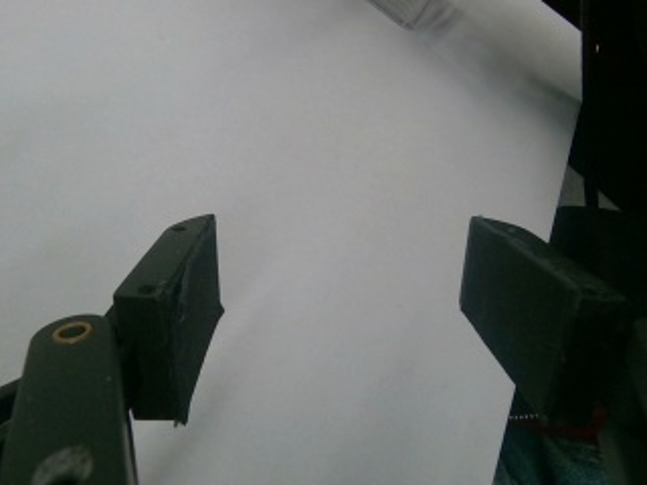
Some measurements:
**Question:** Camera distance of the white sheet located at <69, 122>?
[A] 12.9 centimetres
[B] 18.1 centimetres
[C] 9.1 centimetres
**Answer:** B

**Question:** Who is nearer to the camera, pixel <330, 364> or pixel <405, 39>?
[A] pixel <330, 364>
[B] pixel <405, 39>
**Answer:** A

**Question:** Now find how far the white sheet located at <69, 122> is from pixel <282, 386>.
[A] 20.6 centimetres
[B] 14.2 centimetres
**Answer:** B

